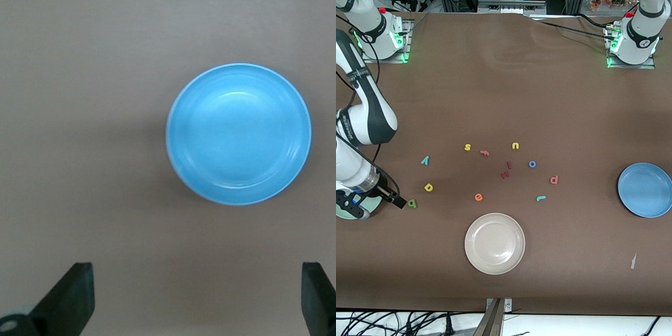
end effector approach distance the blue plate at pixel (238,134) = 33.9 centimeters.
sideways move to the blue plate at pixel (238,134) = Right by 3.5 centimeters.
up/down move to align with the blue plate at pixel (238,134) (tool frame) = Up by 3.5 centimeters.
